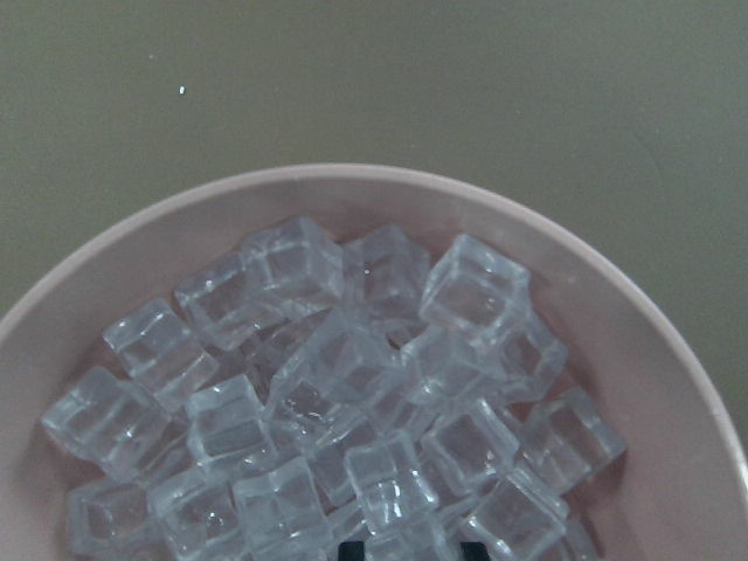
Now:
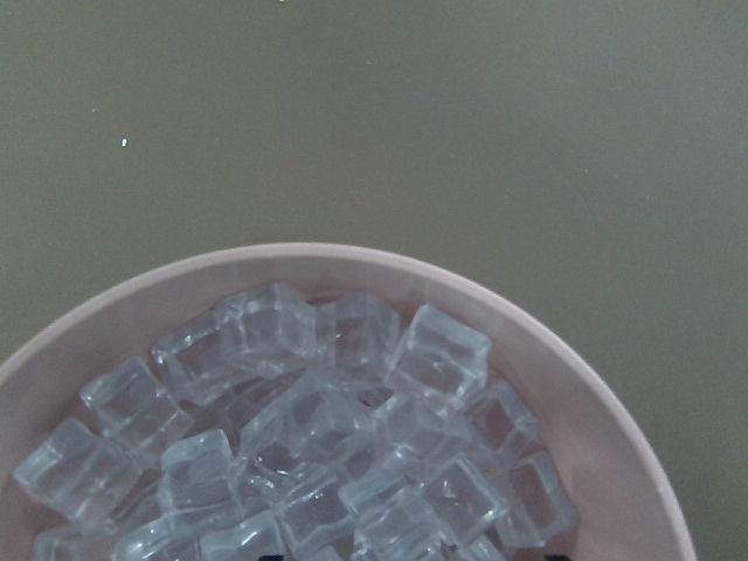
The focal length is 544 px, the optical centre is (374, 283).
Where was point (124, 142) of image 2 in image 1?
[182, 89]
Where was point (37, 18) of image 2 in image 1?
out of view
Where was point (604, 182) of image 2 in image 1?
[672, 144]
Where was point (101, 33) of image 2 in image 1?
out of view
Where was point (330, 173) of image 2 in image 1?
[387, 126]
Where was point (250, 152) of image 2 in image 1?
[306, 103]
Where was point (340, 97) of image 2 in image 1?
[400, 48]
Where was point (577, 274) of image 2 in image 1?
[641, 237]
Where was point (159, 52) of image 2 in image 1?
out of view
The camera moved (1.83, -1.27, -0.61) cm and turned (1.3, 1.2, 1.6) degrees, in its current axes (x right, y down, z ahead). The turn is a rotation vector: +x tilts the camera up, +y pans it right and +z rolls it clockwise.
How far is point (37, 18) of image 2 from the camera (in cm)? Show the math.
Match in image 1: out of view, so can't triangulate
Estimated depth: about 23.7 cm
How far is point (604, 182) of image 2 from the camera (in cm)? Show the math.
Match in image 1: (672, 144)
Lens distortion: small
Without the rotation = (672, 144) rotated by (-1.3, -1.2, -1.6) degrees = (652, 151)
Parallax in x = 652 - 604 = 48 px
Pixels from centre = 652 - 374 = 278 px
Depth = (focal length * move right - pixels from centre * move ahead) / parallax = (544 * 1.83 - 278 * (-0.61)) / 48 = (995.52 - (-169.58)) / 48 = 1165.1 / 48 = 24.3 cm
